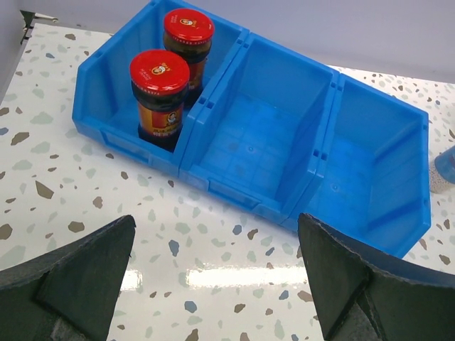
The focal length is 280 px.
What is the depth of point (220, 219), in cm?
38.7
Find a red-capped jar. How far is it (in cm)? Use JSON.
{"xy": [160, 72], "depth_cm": 30.7}
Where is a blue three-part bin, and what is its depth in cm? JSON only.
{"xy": [285, 138], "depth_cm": 48.0}
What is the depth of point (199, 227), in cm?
37.5
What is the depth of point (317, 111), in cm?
40.6
